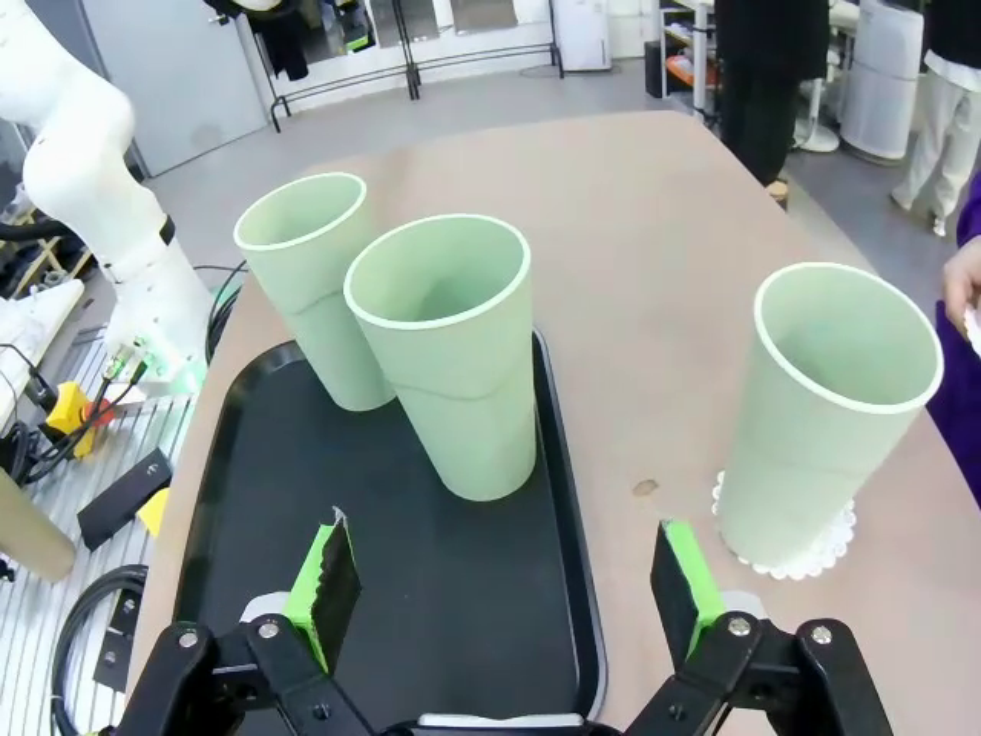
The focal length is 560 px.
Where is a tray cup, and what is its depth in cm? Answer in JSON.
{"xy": [437, 292], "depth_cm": 30.4}
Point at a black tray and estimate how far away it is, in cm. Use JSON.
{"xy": [475, 621], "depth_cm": 28.8}
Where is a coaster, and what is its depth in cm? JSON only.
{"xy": [830, 548], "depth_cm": 28.3}
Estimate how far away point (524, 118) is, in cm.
285.5
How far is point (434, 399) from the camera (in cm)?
25.8
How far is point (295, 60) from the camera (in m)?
3.16
